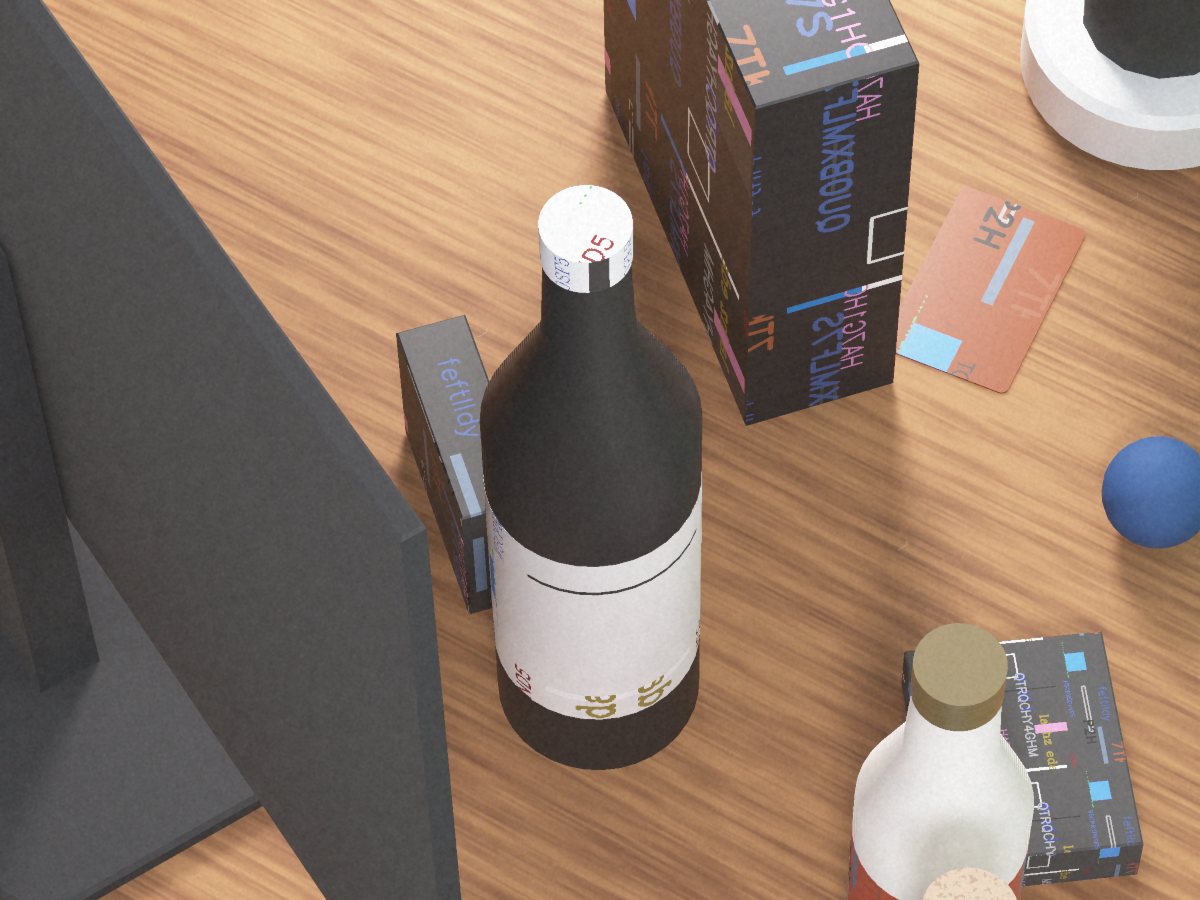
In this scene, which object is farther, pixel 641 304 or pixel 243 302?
pixel 641 304

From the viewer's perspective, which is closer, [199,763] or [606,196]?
[606,196]

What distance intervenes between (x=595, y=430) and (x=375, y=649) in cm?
24.0

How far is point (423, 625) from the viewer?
3.795ft

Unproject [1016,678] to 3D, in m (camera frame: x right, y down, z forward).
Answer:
(0.154, 0.085, 1.592)

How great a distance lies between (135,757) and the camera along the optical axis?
1.597 meters

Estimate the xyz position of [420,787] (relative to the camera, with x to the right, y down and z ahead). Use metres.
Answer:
(-0.052, 0.097, 1.238)

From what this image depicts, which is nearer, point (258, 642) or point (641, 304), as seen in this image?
point (258, 642)

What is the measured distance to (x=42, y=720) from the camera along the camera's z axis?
63.23 inches

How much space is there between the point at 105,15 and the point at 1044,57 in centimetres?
39.0

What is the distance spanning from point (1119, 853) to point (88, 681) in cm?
38.9

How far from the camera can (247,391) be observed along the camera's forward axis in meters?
1.186

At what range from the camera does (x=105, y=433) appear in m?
1.397

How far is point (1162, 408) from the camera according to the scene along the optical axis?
1.684m

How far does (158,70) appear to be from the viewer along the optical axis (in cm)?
177.8

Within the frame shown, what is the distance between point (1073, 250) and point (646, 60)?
19.4 cm

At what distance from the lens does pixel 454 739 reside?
161.1 cm
